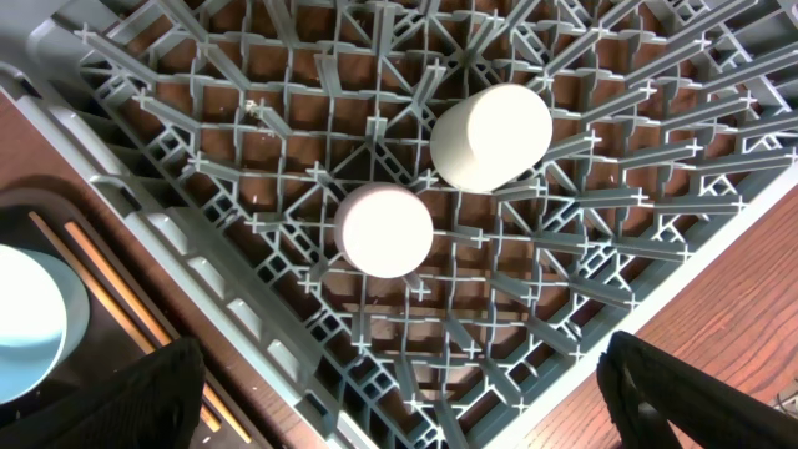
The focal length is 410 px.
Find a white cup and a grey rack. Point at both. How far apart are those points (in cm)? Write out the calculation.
White cup: pixel (491, 132), depth ≈ 25.8 cm
Grey rack: pixel (84, 85), depth ≈ 32.2 cm
Difference in the image plane ≈ 31.7 cm
Depth difference = 32.2 − 25.8 = 6.4 cm
Total distance = √(difference in the image plane² + depth difference²) = √(31.7² + 6.4²) = 32.3 cm
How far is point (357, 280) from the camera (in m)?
0.35
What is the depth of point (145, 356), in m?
0.34
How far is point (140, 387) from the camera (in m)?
0.07
